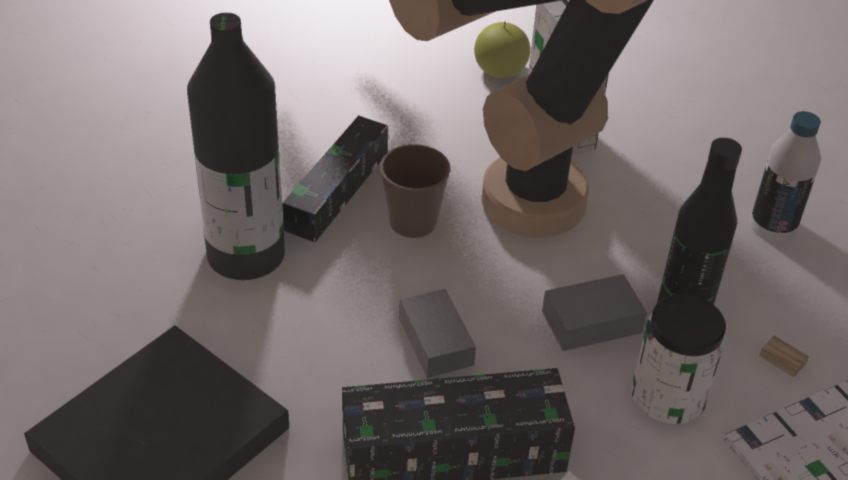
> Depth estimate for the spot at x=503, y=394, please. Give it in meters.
Around 1.18 m
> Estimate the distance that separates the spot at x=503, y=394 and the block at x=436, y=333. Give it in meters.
Around 0.13 m
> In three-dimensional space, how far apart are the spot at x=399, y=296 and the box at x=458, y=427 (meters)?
Around 0.25 m
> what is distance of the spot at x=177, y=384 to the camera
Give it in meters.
Around 1.23 m
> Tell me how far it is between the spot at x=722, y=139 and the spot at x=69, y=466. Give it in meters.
Around 0.70 m
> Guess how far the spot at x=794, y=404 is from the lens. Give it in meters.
Around 1.26 m
